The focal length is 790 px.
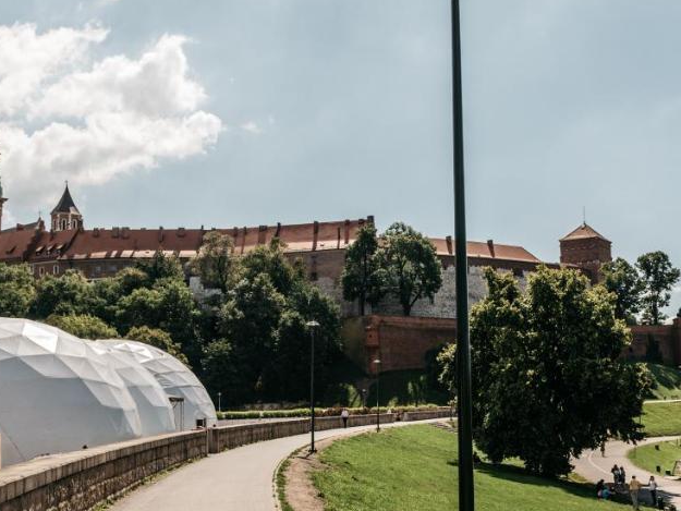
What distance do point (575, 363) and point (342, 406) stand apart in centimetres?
4477

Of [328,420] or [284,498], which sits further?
[328,420]

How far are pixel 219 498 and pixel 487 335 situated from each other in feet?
83.9

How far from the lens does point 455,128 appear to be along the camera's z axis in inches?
341

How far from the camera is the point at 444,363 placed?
51837mm

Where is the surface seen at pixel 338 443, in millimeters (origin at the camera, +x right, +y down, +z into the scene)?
(-18, 8042, 33767)

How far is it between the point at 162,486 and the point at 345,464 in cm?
781

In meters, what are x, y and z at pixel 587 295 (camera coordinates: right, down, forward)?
(12.81, 2.09, 39.73)

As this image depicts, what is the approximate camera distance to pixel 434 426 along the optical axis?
54.5m

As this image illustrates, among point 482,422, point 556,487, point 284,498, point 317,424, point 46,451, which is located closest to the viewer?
point 284,498

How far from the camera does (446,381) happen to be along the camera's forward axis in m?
46.6

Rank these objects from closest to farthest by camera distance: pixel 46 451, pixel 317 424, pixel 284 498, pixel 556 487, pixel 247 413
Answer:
pixel 284 498
pixel 46 451
pixel 556 487
pixel 317 424
pixel 247 413

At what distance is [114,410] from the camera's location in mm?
29106

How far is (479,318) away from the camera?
138 feet

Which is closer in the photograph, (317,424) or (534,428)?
(534,428)

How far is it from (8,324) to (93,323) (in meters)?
47.0

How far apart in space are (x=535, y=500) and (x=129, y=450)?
42.5 ft

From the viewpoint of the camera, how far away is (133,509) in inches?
659

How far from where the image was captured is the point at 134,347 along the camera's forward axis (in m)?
53.7

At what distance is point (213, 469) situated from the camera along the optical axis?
82.4ft

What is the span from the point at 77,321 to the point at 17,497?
223ft

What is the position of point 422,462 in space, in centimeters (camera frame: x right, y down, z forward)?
(351, 883, 3327)

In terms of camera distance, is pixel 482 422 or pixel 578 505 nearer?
pixel 578 505
